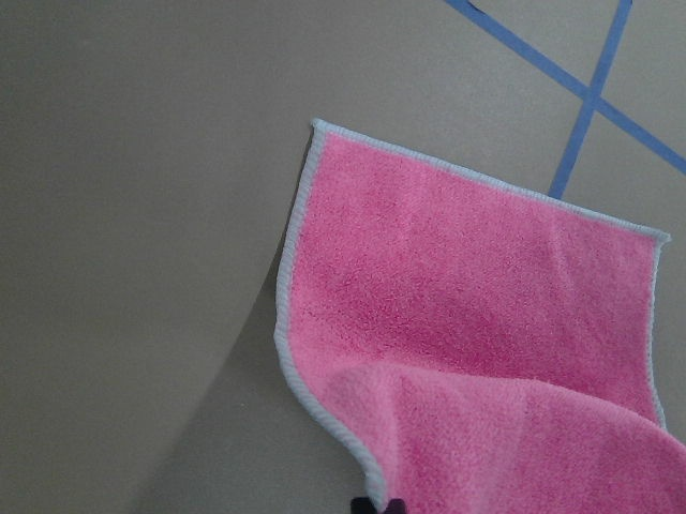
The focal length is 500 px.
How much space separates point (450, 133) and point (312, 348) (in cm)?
14.7

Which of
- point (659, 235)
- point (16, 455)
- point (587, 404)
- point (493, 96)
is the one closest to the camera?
point (16, 455)

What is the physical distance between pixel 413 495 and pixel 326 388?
5.5 centimetres

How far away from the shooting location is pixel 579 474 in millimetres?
250

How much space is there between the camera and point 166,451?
23.6cm

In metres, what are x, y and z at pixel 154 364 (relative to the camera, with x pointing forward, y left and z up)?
(0.237, 0.090, -0.050)

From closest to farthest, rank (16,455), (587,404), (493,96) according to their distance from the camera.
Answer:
1. (16,455)
2. (587,404)
3. (493,96)

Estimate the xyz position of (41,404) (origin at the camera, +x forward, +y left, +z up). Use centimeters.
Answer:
(22.2, 13.5, -6.5)

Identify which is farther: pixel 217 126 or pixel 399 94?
pixel 399 94

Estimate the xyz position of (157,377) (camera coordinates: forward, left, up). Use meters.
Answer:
(0.237, 0.089, -0.056)

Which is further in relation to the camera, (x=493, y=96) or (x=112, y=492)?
(x=493, y=96)

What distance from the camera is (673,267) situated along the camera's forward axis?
334 millimetres

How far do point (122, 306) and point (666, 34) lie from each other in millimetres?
392

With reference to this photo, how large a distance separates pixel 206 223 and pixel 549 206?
202 millimetres

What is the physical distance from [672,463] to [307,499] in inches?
7.32

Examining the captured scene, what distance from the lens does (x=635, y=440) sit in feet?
0.829

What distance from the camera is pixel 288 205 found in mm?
260

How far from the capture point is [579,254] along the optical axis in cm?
30.7

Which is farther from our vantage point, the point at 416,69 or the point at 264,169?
the point at 416,69

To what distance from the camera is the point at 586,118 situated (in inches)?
12.60

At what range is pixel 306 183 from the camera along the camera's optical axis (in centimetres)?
26.3

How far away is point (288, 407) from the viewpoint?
0.833ft

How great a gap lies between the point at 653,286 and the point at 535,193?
10.7 cm
